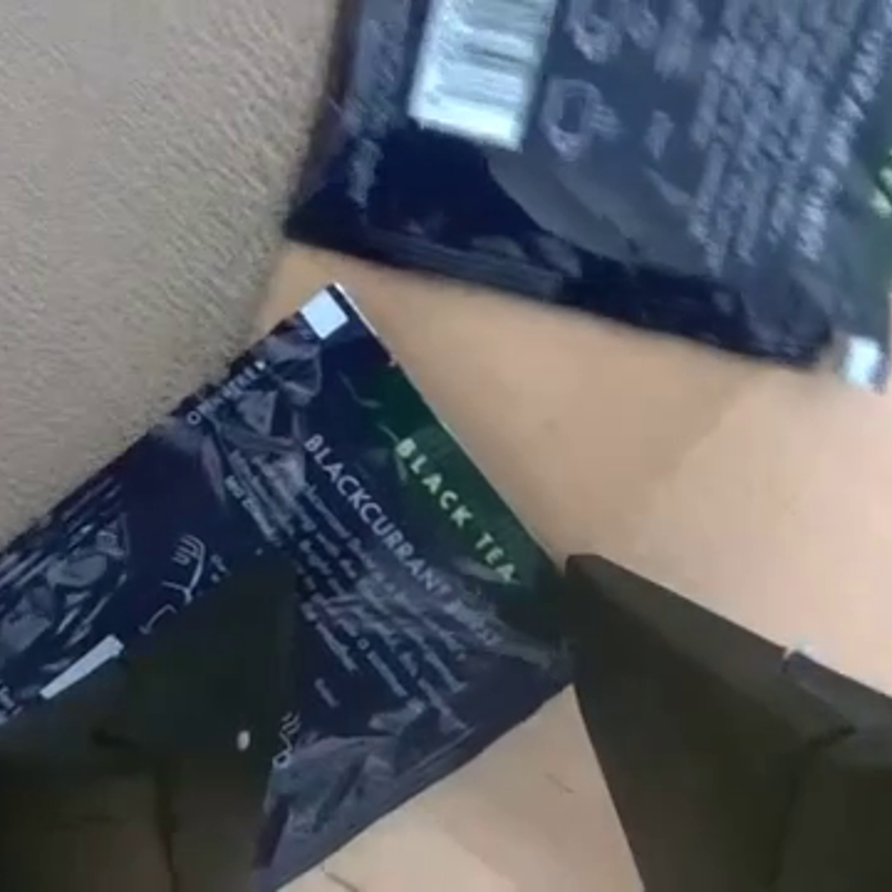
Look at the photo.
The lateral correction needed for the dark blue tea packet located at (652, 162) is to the right.
